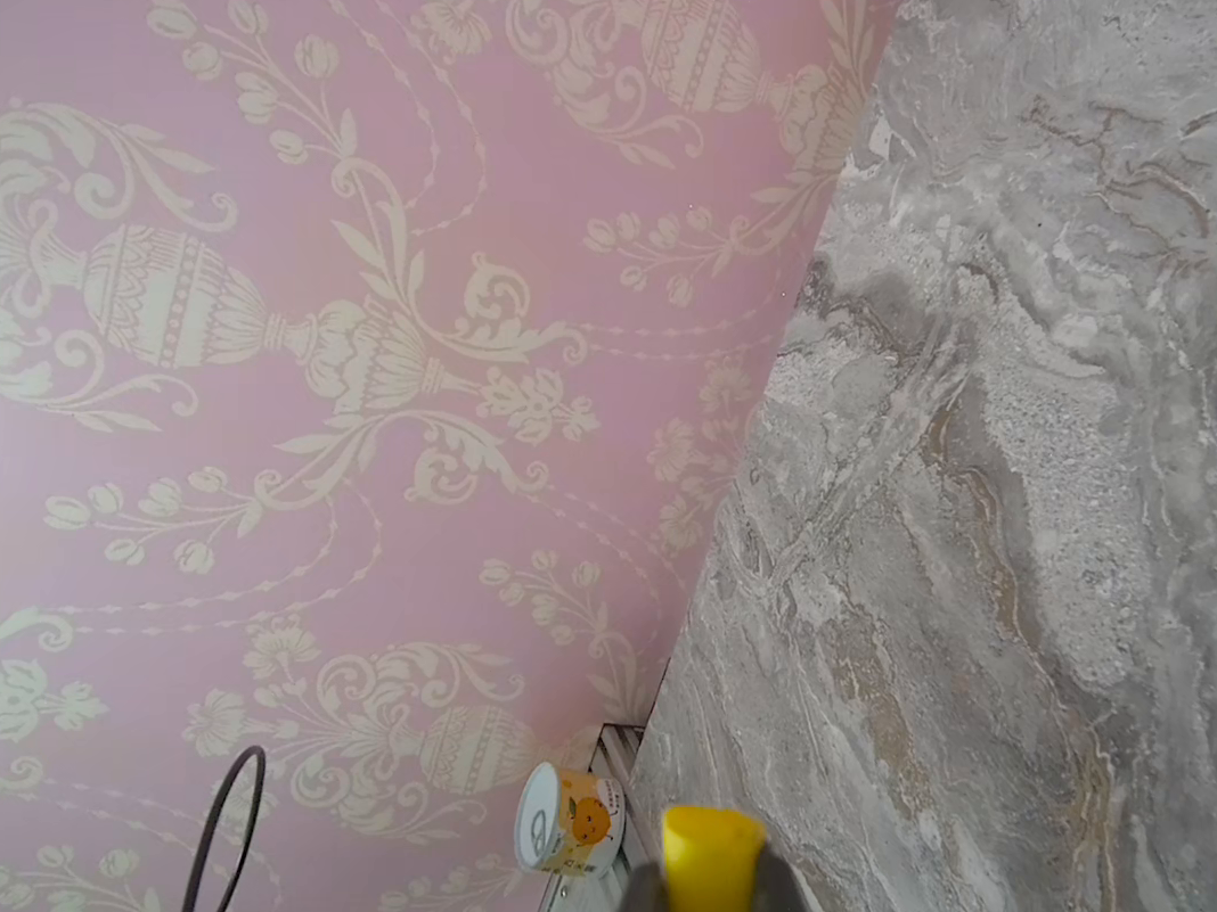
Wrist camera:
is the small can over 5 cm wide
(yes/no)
yes
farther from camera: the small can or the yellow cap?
the small can
